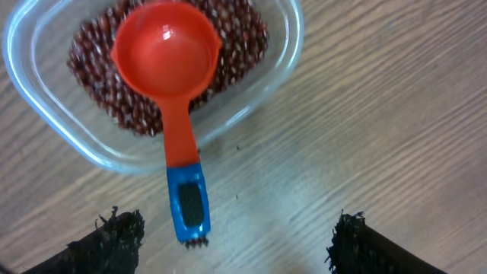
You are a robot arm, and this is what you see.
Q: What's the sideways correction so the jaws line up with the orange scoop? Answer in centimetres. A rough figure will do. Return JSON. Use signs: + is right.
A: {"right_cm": -5}
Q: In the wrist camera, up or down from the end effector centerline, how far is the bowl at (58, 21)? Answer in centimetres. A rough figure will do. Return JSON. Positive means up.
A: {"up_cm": 7}
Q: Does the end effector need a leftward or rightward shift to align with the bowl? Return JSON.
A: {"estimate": "left"}
